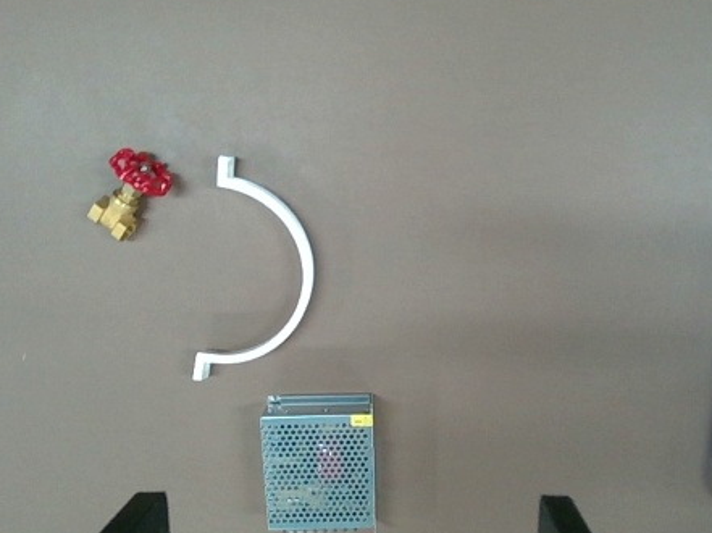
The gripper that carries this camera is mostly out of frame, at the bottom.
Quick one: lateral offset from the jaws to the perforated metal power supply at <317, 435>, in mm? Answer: 56 mm left, approximately.
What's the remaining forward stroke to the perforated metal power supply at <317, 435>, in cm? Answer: 37.7 cm along the approach axis.
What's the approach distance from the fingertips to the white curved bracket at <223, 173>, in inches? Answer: Roughly 14.5 in ahead of the tips.
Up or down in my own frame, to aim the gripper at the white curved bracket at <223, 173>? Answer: It's up in the gripper's frame.
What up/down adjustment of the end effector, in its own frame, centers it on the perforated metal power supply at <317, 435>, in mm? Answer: Shift 96 mm down.
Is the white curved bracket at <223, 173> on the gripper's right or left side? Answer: I'm going with left.
